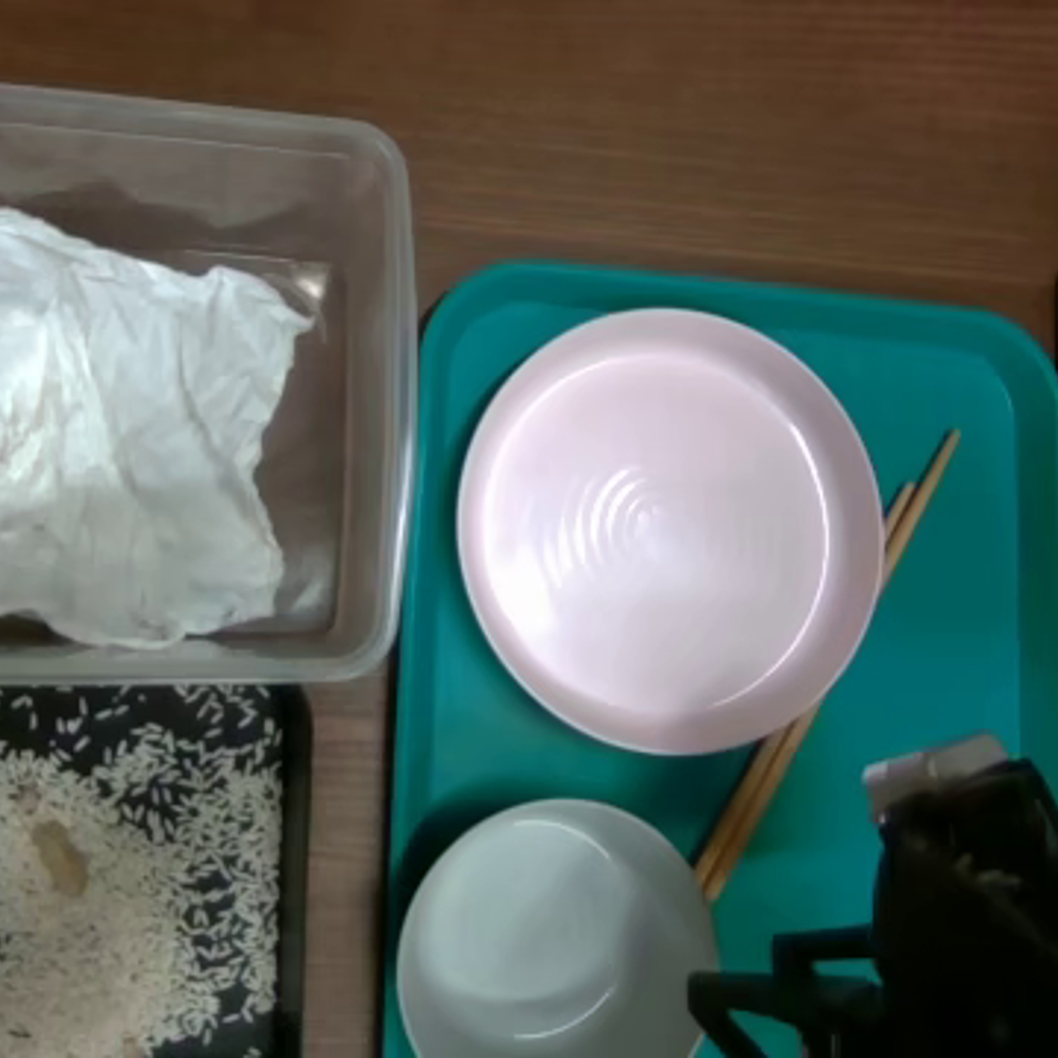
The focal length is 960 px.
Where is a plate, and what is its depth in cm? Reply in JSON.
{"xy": [671, 530], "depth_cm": 41.8}
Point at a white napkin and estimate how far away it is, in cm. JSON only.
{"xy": [83, 371], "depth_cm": 37.3}
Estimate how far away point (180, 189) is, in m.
0.362
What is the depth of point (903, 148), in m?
0.465
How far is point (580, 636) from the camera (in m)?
0.406
